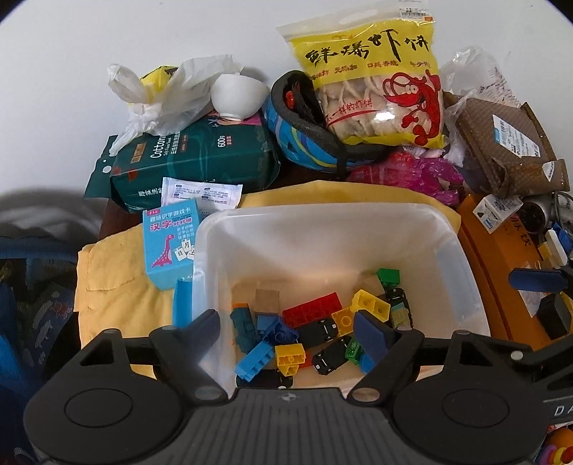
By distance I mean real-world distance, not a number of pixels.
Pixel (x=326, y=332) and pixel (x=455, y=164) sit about 15 inches from each other.
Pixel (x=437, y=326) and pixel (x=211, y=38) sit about 22 inches from each other.
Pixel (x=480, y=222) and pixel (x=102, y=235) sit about 25 inches from each other.
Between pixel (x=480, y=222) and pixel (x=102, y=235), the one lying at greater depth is pixel (x=102, y=235).
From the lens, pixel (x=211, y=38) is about 13 inches away.
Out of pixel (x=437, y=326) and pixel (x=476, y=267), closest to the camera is pixel (x=437, y=326).
